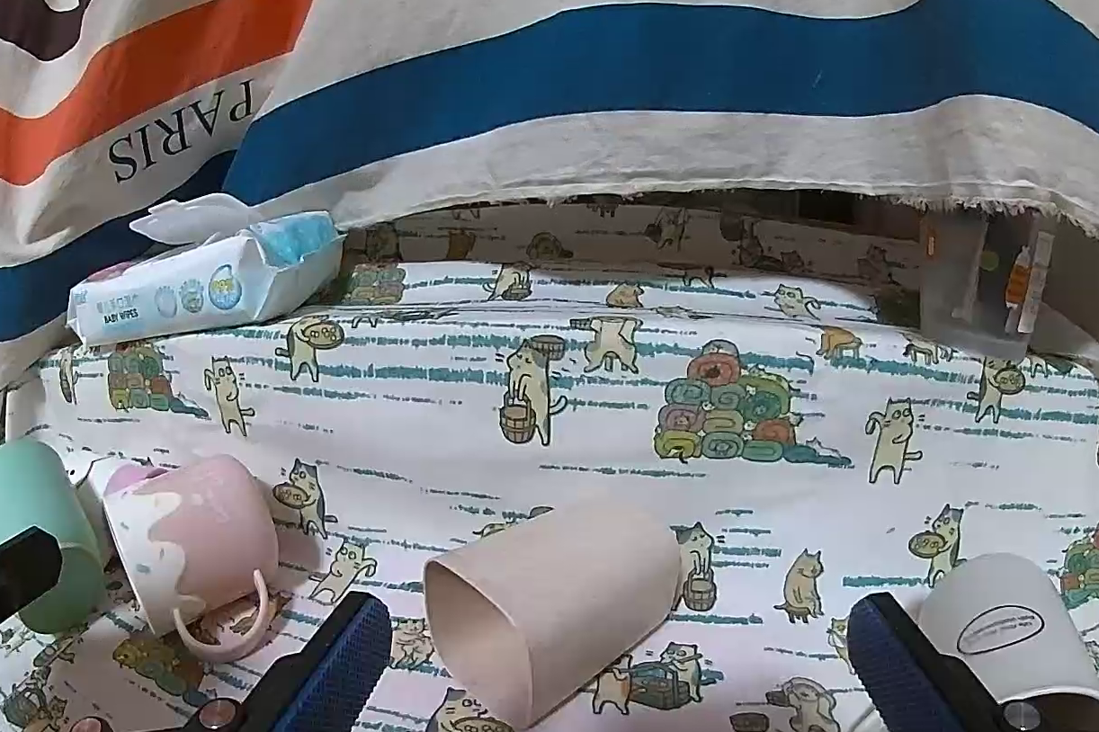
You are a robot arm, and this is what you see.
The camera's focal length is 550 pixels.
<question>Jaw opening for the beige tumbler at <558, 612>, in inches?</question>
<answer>3.0</answer>
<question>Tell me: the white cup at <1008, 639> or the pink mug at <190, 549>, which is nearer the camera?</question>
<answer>white cup</answer>
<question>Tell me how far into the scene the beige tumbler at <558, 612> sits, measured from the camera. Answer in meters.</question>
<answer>0.203</answer>
